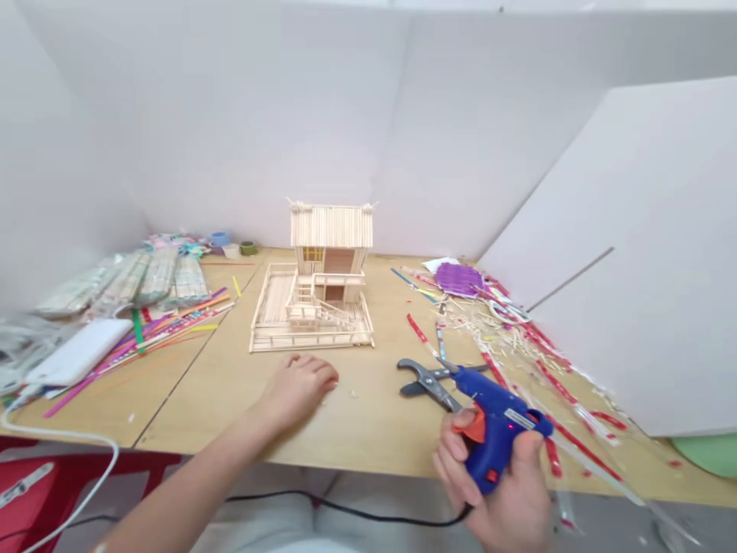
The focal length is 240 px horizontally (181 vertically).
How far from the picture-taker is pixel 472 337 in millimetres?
536

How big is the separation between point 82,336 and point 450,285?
0.807m

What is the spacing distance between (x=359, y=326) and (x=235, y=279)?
35.6cm

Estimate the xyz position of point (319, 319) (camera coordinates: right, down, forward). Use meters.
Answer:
(-0.093, 0.109, 0.448)

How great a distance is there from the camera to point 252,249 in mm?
699

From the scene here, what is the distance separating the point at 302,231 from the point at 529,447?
442mm

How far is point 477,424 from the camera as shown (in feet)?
0.784

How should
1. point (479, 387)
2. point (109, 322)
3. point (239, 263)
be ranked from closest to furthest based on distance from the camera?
point (479, 387)
point (109, 322)
point (239, 263)

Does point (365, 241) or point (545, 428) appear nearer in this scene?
point (545, 428)

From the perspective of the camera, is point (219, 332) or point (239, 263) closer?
point (219, 332)

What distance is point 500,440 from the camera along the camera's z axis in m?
0.232

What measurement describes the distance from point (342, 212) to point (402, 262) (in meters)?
0.377

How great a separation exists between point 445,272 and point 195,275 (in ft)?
2.228

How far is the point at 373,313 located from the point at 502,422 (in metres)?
0.353

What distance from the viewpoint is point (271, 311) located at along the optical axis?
1.678 ft

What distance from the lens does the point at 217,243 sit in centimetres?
65.4

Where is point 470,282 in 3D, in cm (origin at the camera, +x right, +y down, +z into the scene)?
(27.3, 2.1, 70.2)

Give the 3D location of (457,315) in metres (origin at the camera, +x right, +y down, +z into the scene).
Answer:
(0.205, 0.120, 0.595)

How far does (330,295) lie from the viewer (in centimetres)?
59.3

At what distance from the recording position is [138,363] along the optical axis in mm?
371

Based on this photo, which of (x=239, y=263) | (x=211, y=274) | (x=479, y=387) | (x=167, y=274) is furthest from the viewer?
(x=239, y=263)

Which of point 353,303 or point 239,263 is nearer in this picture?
point 353,303

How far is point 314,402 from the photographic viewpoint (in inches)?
13.44
